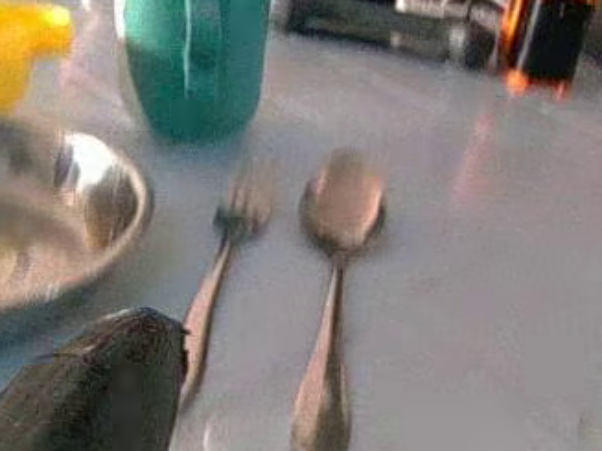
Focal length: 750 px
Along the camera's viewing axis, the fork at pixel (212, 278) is 30 centimetres out.
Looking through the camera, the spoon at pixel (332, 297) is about 30 centimetres away.
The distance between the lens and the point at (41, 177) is 33 centimetres.
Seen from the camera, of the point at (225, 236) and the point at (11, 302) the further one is the point at (225, 236).
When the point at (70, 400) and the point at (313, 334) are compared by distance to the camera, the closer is the point at (70, 400).
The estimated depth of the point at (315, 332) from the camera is 28 centimetres.
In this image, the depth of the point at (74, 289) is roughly 25 centimetres.
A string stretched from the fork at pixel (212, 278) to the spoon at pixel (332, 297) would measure 5 centimetres.
